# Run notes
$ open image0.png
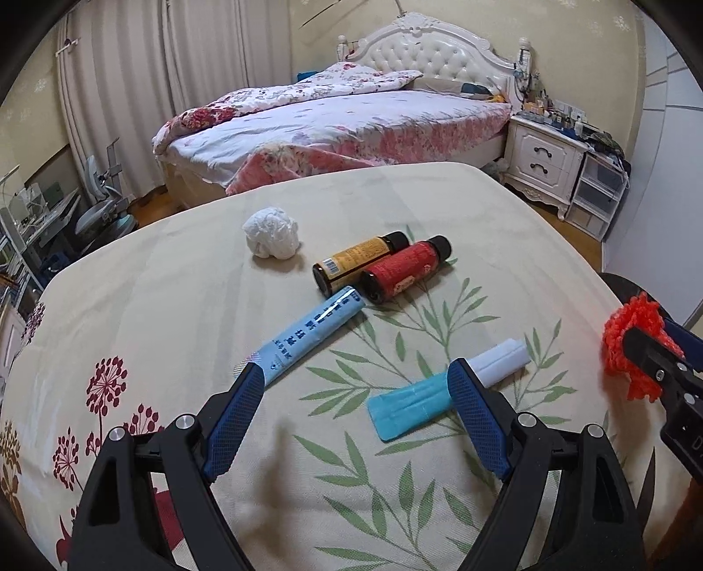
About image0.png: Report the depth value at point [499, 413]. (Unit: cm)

7.5 centimetres

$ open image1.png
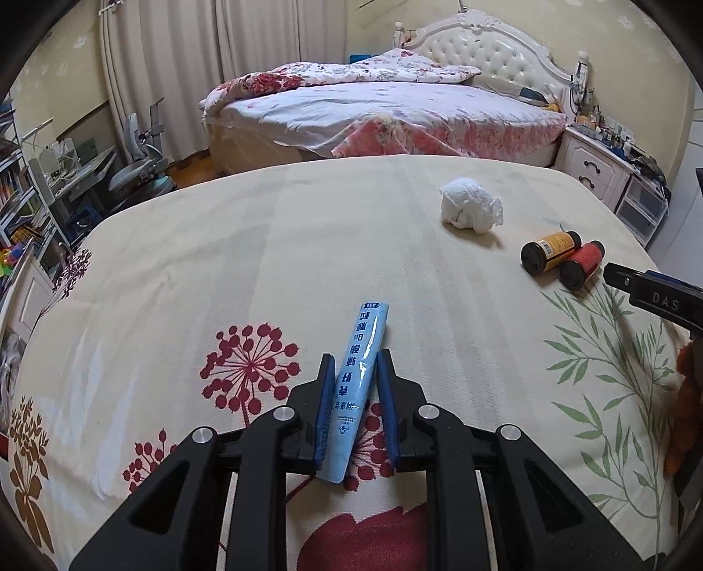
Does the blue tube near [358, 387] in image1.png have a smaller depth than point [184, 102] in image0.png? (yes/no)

yes

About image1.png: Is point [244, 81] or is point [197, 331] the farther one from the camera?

point [244, 81]

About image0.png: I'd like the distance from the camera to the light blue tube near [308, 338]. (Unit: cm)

15.0 centimetres

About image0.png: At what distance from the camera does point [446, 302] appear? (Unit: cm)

17.3 centimetres

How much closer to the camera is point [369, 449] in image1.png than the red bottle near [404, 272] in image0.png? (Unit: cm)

6.4 centimetres

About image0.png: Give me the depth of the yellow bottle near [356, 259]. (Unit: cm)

17.4 centimetres

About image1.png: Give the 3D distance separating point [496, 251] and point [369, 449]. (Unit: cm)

16.2 centimetres

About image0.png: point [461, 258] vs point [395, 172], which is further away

point [395, 172]

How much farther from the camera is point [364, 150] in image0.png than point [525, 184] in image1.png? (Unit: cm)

35.8 centimetres

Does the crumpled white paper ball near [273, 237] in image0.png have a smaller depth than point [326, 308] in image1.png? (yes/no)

no

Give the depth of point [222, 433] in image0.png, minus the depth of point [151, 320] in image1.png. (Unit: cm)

-7.7 centimetres

